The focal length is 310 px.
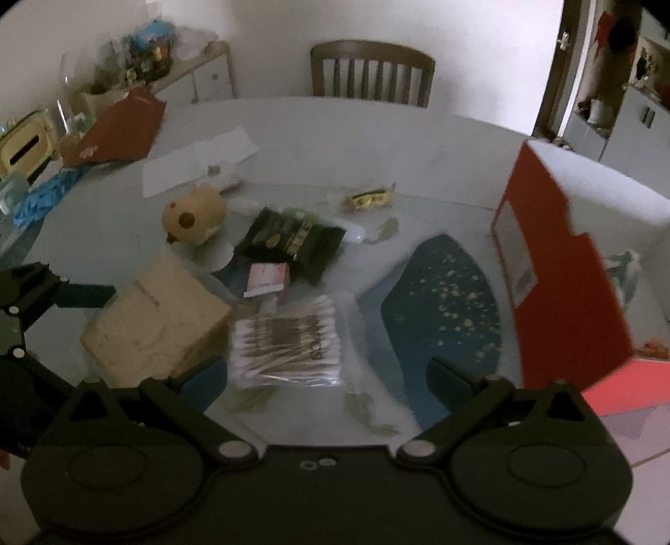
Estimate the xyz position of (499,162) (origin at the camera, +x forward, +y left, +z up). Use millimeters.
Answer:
(387, -254, 184)

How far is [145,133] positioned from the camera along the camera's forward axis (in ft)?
1.441

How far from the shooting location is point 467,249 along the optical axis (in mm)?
279

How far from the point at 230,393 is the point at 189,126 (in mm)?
487

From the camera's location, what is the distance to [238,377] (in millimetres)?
186

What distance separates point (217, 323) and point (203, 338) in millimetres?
15

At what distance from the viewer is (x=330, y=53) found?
906mm

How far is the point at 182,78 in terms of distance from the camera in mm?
712

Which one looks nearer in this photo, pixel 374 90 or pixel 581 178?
pixel 581 178

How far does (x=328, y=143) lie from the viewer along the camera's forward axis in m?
0.398

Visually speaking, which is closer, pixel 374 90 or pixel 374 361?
pixel 374 361

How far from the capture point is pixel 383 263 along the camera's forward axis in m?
0.268

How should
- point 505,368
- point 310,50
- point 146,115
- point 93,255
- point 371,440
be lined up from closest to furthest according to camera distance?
point 371,440, point 505,368, point 93,255, point 146,115, point 310,50

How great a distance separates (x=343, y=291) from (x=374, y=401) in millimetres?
93

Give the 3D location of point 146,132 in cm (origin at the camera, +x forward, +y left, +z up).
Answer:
(44.0, 32.7, 27.6)

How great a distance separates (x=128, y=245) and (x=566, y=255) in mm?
398

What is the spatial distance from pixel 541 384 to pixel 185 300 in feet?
0.845

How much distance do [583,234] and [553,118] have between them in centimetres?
321.4

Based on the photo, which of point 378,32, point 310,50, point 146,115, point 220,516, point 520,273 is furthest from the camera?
point 310,50

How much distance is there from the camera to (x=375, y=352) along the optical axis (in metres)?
0.218

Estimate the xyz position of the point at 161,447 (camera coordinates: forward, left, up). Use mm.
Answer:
(51, 34, -33)

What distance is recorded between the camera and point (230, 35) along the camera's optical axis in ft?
2.899

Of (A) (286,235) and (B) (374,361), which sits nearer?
(B) (374,361)
